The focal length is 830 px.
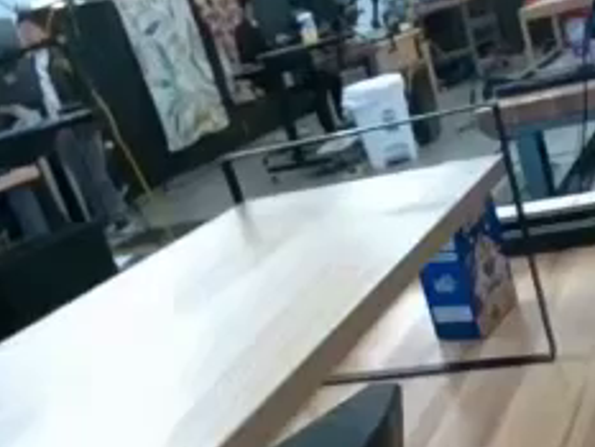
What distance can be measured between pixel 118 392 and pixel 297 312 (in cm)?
7.1

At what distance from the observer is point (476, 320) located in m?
0.616

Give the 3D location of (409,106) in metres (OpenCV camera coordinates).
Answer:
(0.641, -0.666, 4.741)

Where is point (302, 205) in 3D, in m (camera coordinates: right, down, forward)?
(0.005, -0.011, 0.545)

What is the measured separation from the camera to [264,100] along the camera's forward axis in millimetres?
4956

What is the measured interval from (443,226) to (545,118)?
4.724ft

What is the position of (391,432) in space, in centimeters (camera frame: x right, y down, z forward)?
(1.1, 2.4, 9.3)

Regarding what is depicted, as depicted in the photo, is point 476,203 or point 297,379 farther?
point 476,203

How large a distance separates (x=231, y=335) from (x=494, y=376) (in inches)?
10.71

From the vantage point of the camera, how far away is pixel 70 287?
3627mm

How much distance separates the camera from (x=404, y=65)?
464.7 centimetres

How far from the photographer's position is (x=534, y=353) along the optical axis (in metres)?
0.561

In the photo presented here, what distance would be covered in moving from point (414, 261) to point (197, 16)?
179.80 inches

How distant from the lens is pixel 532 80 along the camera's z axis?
196.3cm

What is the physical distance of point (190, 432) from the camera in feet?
0.846

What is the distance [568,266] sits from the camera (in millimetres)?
705

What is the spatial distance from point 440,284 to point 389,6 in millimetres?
4163

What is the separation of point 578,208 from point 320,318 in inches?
21.46

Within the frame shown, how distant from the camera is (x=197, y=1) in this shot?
4747 millimetres
